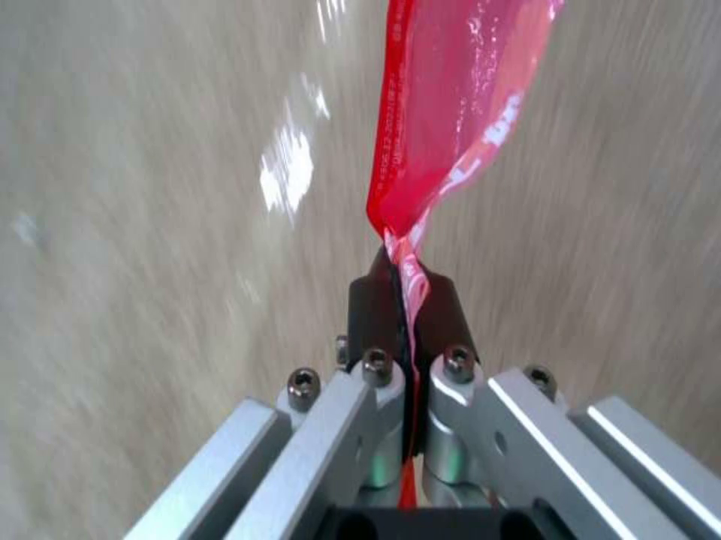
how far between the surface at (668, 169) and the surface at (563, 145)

1.7 inches

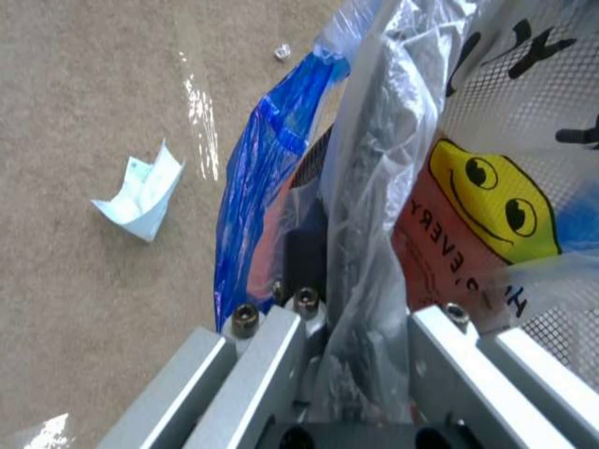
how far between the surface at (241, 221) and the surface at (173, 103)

16.7 inches

